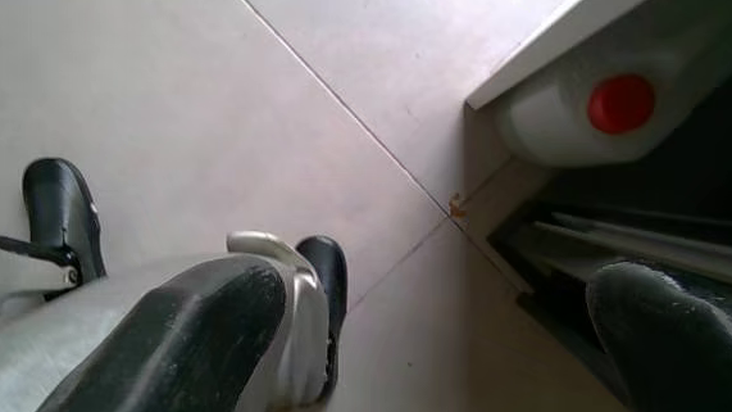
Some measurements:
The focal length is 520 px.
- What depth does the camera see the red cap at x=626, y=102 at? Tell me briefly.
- 37 centimetres, roughly.
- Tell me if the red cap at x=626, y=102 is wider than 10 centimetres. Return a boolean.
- false
